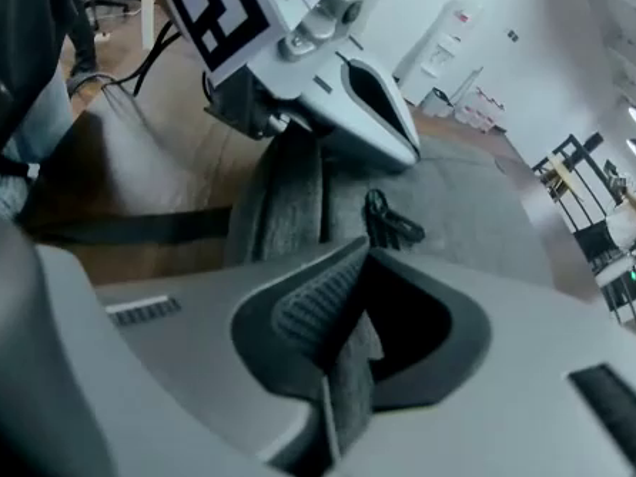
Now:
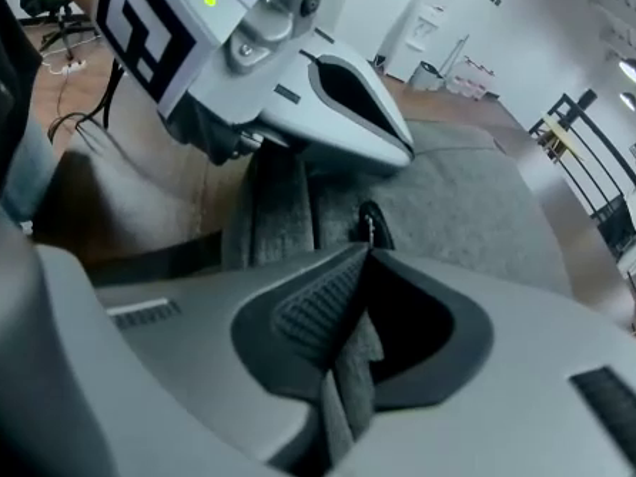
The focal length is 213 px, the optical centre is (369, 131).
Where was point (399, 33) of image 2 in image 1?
[416, 57]
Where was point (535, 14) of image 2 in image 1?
[550, 54]
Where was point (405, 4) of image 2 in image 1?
[425, 31]
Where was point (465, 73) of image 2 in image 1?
[475, 104]
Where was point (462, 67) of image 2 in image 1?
[473, 98]
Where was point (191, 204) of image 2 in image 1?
[203, 179]
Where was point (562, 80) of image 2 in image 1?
[571, 121]
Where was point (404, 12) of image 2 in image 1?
[423, 37]
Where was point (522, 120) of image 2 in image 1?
[526, 157]
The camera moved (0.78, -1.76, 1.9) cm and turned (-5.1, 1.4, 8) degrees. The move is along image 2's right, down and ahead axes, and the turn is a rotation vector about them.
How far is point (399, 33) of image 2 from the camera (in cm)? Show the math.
Match in image 1: (416, 57)
Lens distortion: small
Without the rotation = (416, 57) rotated by (5.1, -1.4, -8) degrees = (400, 30)
Shift in y = 30 - 33 = -3 px, too small to triangulate
Depth ≈ 229.0 cm
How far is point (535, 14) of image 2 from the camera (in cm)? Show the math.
Match in image 1: (550, 54)
Lens distortion: too large to triangulate
Depth ≈ 259.5 cm
